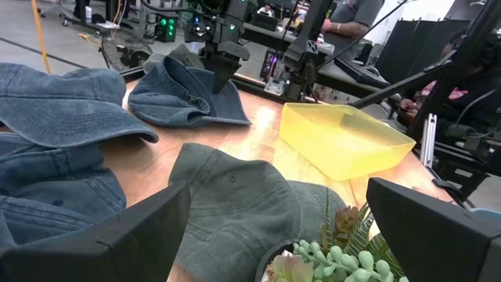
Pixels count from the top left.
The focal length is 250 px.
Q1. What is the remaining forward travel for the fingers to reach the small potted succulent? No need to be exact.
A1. About 0.02 m along the axis.

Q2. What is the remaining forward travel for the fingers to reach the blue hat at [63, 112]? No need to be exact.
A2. About 0.15 m along the axis.

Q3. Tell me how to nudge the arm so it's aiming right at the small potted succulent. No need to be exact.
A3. Roughly 0.05 m to the right and 0.06 m down.

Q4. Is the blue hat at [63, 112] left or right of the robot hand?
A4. It's left for the blue hat at [63, 112].

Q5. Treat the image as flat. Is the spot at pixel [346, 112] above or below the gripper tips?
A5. In the image, the spot at pixel [346, 112] is above the gripper tips.

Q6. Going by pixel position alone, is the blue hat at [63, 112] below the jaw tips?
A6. No.

